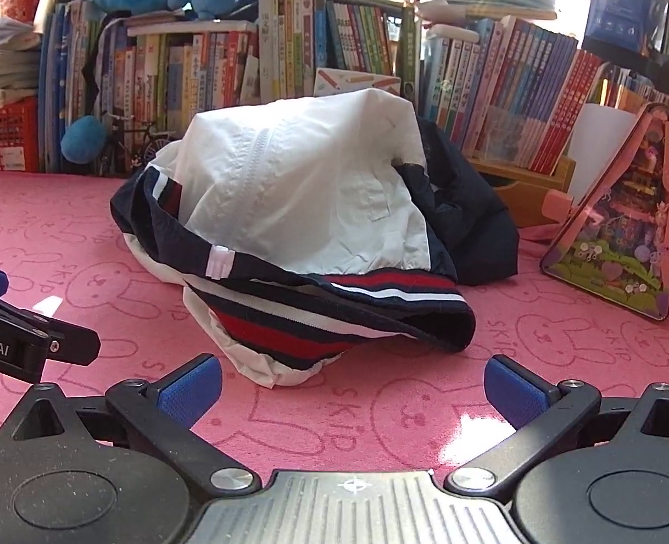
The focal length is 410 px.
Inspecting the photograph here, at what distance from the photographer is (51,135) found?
53.6cm

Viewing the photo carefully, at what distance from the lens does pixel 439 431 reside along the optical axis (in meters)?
0.24

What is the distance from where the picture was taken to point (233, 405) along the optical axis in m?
0.24

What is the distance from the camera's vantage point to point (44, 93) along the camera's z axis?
0.50 meters

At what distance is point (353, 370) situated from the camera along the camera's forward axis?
0.933 ft

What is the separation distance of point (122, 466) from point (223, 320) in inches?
8.58

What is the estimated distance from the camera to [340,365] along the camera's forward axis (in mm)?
289

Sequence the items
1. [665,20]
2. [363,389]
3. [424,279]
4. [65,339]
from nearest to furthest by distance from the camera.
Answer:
[65,339]
[363,389]
[424,279]
[665,20]

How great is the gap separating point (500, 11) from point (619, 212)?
13.65 inches

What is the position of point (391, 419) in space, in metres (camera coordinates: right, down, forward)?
(0.036, 0.094, 0.248)

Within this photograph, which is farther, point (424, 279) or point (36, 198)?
point (36, 198)

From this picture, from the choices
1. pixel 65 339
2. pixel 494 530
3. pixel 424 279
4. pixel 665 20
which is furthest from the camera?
pixel 665 20

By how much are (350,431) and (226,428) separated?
0.07 m

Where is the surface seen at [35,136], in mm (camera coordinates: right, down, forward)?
(-506, -222, 529)

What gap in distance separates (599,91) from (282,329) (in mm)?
558

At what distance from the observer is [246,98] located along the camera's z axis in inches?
22.06

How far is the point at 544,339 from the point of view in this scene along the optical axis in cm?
34.1

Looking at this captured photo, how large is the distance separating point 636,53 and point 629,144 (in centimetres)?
25.0

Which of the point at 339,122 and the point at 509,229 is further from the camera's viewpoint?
the point at 509,229

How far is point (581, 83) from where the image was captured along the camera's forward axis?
1.616ft

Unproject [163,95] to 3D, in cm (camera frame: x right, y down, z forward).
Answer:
(-27.2, -27.5, 56.7)

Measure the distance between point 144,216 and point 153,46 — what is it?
389mm

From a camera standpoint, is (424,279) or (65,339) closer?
(65,339)
